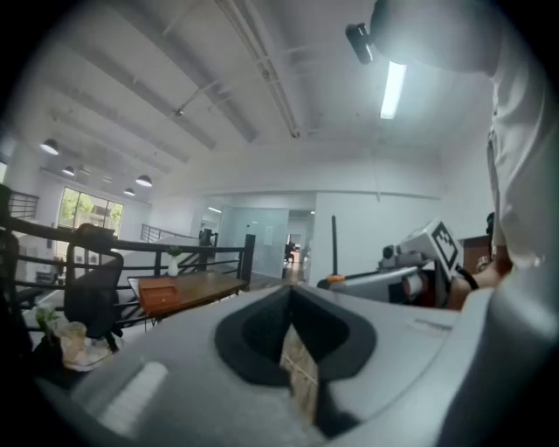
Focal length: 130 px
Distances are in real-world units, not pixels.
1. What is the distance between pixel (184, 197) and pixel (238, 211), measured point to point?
about 2198 millimetres
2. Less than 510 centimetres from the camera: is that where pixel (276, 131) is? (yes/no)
yes
